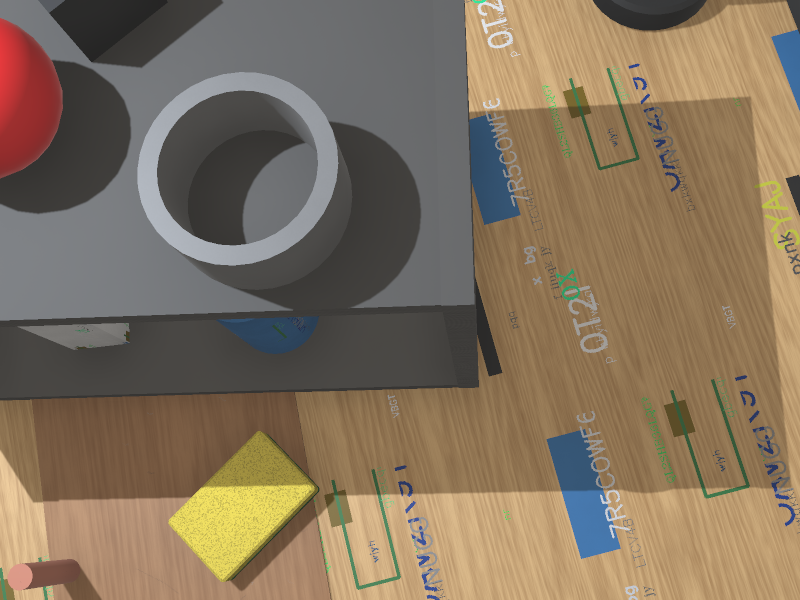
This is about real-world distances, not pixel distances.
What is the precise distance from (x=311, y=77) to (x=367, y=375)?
1.028 feet

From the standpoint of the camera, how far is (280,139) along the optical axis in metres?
0.502

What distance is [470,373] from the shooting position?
27.46 inches

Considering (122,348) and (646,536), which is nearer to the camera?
(646,536)

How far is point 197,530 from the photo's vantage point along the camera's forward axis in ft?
2.426

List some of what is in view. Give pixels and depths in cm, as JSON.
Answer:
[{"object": "cylinder", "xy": [43, 574], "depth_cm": 70.3}]

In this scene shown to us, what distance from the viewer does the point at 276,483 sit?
0.742 m

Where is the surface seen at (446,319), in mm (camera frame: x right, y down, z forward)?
(24, 10, 508)

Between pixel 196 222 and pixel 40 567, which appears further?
pixel 40 567

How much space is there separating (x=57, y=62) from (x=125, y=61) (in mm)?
38

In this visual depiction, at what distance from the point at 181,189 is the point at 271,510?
1.084 feet

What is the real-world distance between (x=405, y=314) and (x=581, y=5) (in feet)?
1.028

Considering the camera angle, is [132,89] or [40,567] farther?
[40,567]

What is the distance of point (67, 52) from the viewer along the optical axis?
1.720ft

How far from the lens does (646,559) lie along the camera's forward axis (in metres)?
0.734

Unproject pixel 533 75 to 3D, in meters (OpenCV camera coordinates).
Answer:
(0.114, -0.192, 0.828)

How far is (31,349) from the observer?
795 millimetres

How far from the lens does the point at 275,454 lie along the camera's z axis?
2.451 ft
